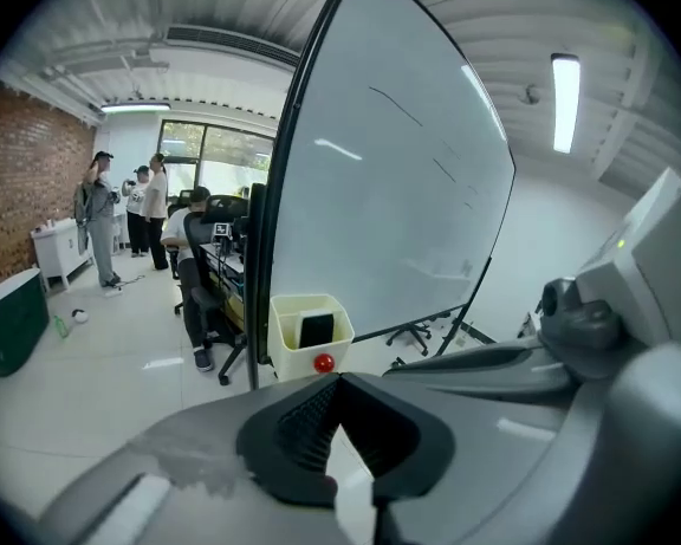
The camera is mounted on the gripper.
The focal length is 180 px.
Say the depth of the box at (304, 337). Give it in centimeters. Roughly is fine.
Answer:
25 cm.
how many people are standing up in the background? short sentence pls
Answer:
Three people are standing.
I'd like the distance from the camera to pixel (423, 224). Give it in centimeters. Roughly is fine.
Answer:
42 cm.
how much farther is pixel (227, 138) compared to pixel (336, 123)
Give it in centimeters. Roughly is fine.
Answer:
239 cm.
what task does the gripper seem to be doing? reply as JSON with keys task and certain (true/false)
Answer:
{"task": "reaching toward the cream holder on the whiteboard, possibly to take or place an item", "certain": false}
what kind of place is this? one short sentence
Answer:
It's an indoor office or lab-type room with a pale glossy floor and a brick wall on the left.
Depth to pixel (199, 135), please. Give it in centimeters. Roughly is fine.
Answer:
227 cm.
